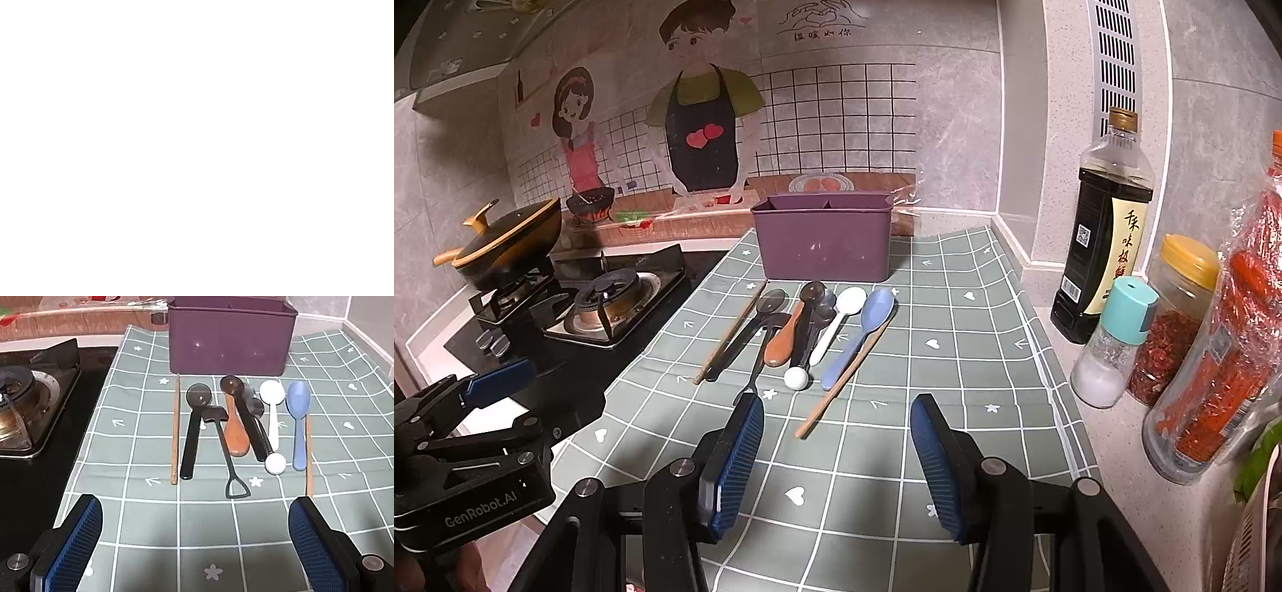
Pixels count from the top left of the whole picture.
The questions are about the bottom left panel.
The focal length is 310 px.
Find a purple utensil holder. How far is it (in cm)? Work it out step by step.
Pixel: (231, 340)
Endpoints: (168, 331), (292, 337)
Size in the image = √((292 - 168)² + (337 - 331)²) = 124 px
Actual size ≈ 18.3 cm
Depth = focal length × actual size / size in the image = 310 × 18.3 / 124 = 45.8 cm
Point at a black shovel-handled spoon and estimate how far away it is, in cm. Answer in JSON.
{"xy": [227, 451], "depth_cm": 32.9}
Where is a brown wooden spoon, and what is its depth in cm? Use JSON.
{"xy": [236, 424], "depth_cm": 36.6}
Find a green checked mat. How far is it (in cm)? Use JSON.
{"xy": [193, 560], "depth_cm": 22.7}
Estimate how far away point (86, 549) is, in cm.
9.0
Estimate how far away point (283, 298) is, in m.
0.573
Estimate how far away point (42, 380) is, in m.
0.429
